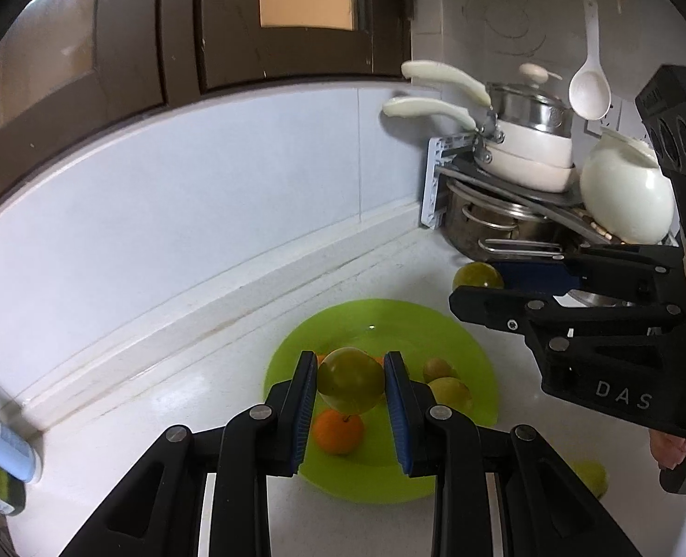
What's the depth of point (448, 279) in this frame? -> 38.5 cm
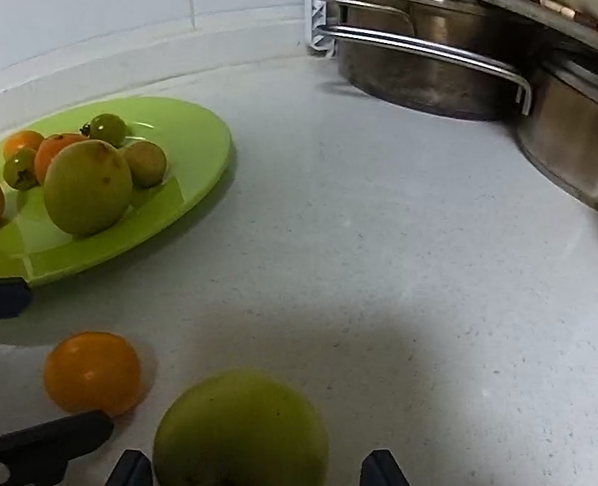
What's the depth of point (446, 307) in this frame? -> 19.5 cm
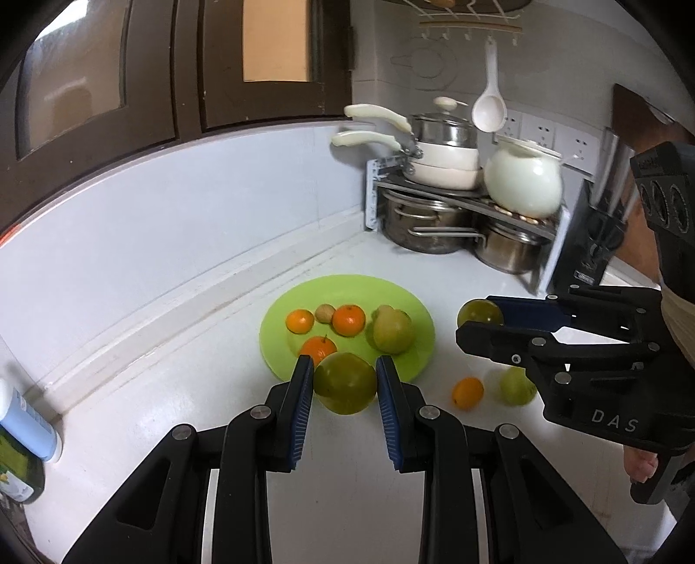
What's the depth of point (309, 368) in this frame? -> 10.9 cm
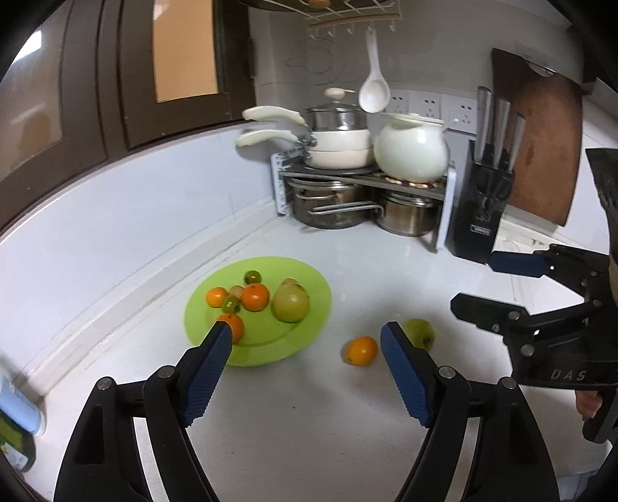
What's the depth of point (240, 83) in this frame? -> 45.6 cm
